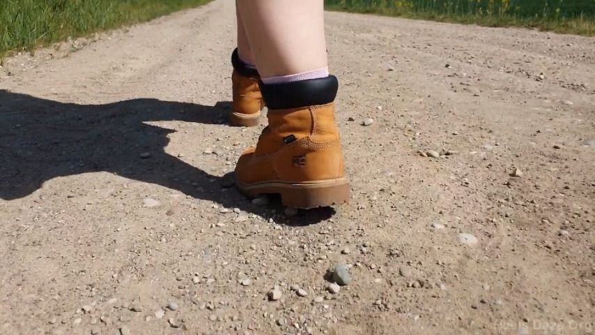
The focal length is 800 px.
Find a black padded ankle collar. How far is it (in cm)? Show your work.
Position in the image: (299, 93)
Edges: (263, 97), (338, 88)
Size in the image = √((338 − 263)² + (97 − 88)²) = 76 px
Actual size ≈ 9.8 cm
Distance from the camera = focal length × actual size / size in the image = 800 × 9.8 / 76 = 103.2 cm
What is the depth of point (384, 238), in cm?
100.2
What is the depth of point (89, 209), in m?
1.10
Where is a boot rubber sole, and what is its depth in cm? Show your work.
Position in the image: (302, 192)
Edges: (240, 190), (348, 193)
Size in the image = √((348 − 240)² + (193 − 190)²) = 108 px
Actual size ≈ 14.2 cm
Distance from the camera = focal length × actual size / size in the image = 800 × 14.2 / 108 = 105.2 cm
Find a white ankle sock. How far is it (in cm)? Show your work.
Position in the image: (297, 77)
Edges: (263, 82), (327, 72)
Size in the image = √((327 − 263)² + (82 − 72)²) = 65 px
Actual size ≈ 8.5 cm
Distance from the camera = focal length × actual size / size in the image = 800 × 8.5 / 65 = 104.6 cm
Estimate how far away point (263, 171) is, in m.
1.08
